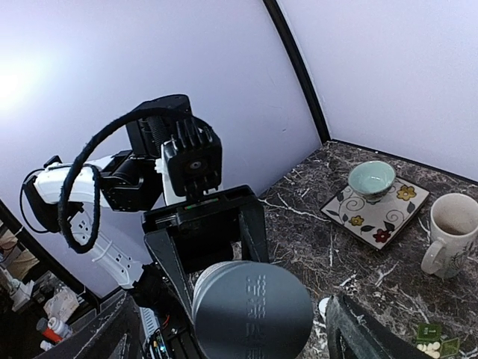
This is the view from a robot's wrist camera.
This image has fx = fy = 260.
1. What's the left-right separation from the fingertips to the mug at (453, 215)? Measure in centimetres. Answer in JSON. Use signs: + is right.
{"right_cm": 38.0}
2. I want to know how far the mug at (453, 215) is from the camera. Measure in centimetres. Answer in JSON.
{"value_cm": 32.3}
